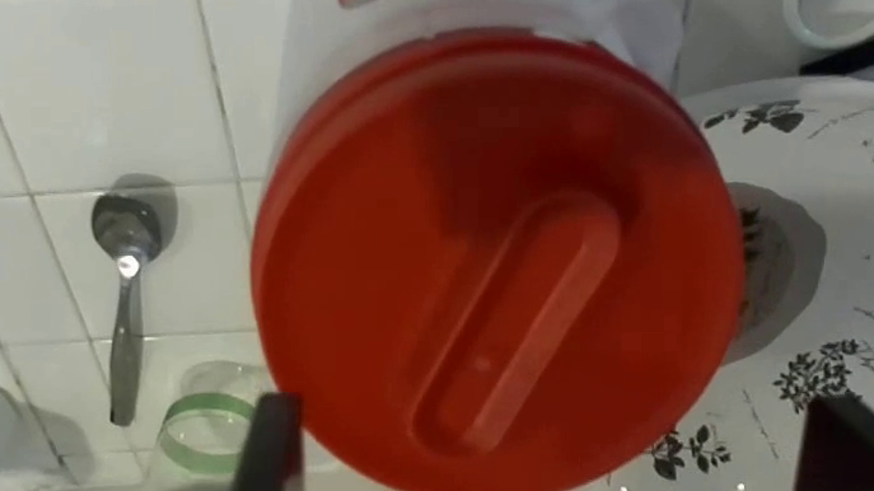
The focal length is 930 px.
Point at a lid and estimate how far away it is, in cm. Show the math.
Position in the image: (498, 265)
Edges: (256, 305), (737, 225)
Span in pixels = √((737 − 256)² + (305 − 225)²) = 488 px
Physical span ≈ 11.1 cm
Distance from the camera = focal length × physical span / span in pixels = 930 × 11.1 / 488 = 21.2 cm
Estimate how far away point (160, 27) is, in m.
0.434
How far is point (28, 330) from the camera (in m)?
0.572
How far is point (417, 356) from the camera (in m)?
0.222
